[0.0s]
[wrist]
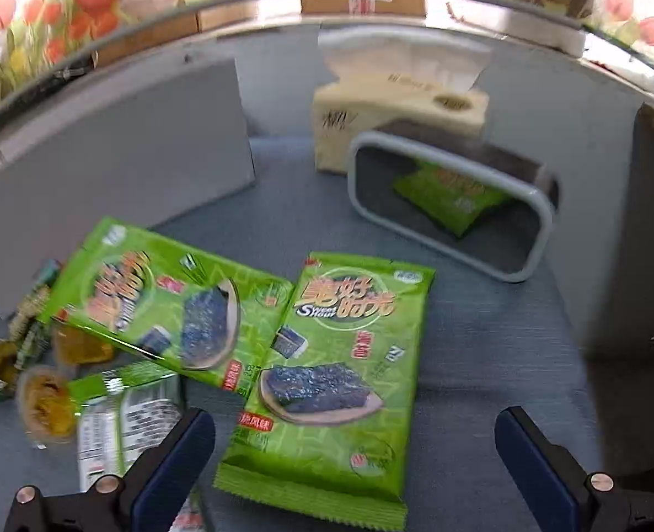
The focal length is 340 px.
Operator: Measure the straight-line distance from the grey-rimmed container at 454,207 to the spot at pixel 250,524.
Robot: 0.200m
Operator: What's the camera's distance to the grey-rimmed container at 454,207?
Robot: 0.192m
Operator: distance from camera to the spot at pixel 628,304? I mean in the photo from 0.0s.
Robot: 0.573m
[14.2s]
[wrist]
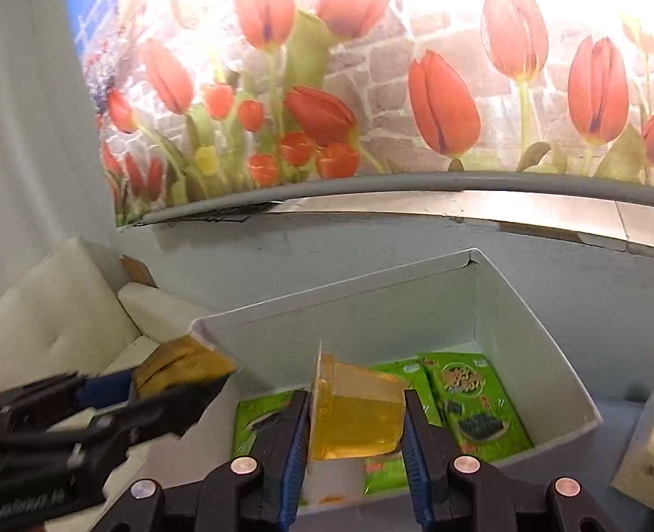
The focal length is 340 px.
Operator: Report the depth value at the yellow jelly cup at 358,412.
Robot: 0.096m
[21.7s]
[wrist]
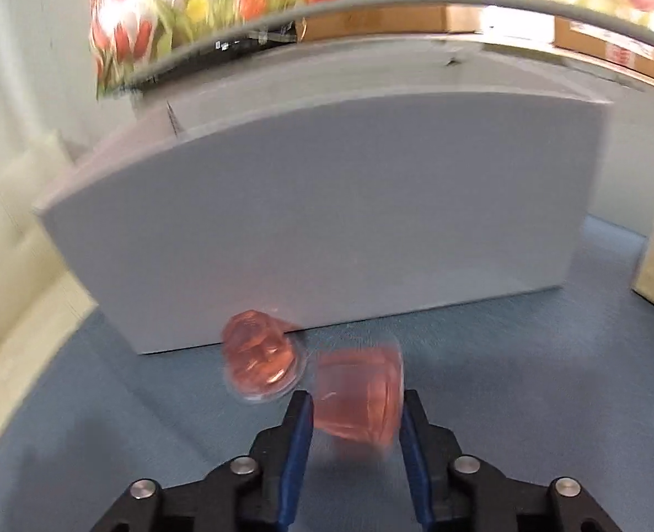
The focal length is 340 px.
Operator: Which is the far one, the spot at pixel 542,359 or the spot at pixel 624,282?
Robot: the spot at pixel 624,282
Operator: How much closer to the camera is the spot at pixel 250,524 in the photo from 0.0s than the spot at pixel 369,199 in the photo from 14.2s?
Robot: 0.324m
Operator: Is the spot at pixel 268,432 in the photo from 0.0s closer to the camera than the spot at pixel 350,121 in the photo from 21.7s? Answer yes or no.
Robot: no
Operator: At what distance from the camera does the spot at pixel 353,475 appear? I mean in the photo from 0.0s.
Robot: 0.111m
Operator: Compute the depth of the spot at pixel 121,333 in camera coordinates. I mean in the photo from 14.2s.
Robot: 1.070m
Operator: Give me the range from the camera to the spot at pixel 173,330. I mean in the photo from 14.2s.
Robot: 0.846m
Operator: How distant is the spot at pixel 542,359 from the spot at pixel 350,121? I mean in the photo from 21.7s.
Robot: 0.143m
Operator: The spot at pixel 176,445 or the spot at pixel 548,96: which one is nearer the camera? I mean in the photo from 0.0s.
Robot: the spot at pixel 176,445
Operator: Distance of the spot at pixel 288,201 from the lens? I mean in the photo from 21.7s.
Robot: 0.115m
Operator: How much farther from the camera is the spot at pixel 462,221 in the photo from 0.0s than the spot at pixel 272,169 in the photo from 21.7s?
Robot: 0.087m
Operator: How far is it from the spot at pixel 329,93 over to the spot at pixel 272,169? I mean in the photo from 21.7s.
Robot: 0.202m
